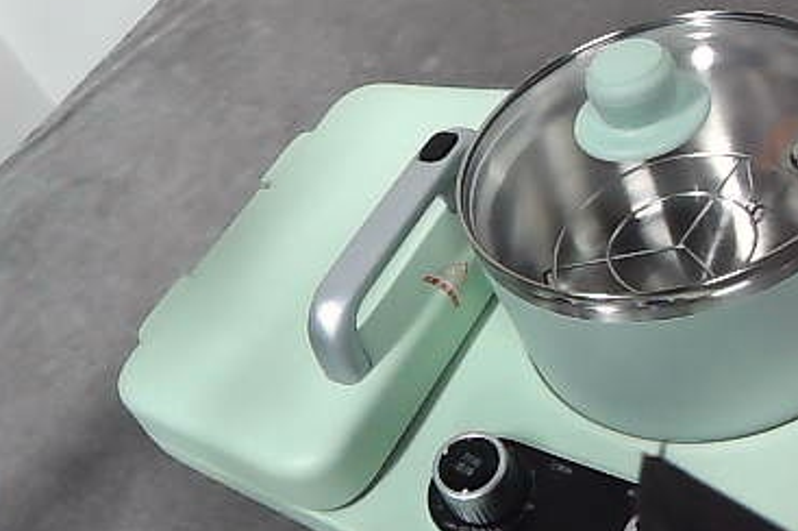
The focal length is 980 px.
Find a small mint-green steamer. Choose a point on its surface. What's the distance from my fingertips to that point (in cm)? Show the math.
Where the fingertips would meet: pixel (318, 493), depth: about 12.3 cm
Small mint-green steamer: pixel (681, 205), depth: about 36.0 cm
Forward = object depth - fingertip depth = 36.0 - 12.3 = 23.7 cm
Right of the fingertips: about 13.5 cm
Down from the fingertips: about -4.9 cm
Straight-line distance = sqrt(forward^2 + right^2 + down^2) = sqrt(23.7^2 + 13.5^2 + (-4.9)^2) = 27.7 cm
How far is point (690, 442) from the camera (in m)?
0.388
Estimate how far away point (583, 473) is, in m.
0.399
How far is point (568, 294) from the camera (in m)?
0.355
